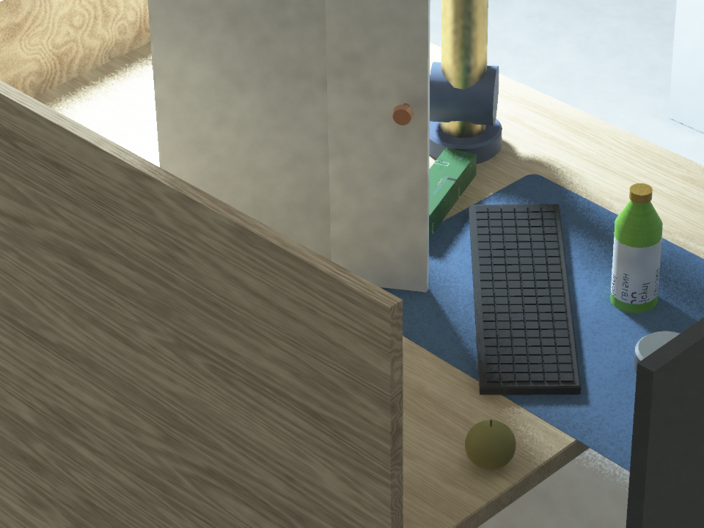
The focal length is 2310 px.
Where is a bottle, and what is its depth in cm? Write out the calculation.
Position in the image: (636, 253)
Opposite edges: (614, 246), (660, 249)
Apparent size = sqrt((660 - 614)^2 + (249 - 246)^2) = 46 px
Real size ≈ 6.1 cm
Depth = focal length * real size / apparent size = 2310 * 6.1 / 46 = 306.3 cm
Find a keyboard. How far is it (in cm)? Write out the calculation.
Position in the image: (522, 301)
Opposite edges: (474, 302), (570, 296)
Apparent size = sqrt((570 - 474)^2 + (302 - 296)^2) = 96 px
Real size ≈ 13.0 cm
Depth = focal length * real size / apparent size = 2310 * 13.0 / 96 = 312.8 cm
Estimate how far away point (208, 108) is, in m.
3.042
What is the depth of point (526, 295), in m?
3.131
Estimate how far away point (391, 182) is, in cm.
307.7
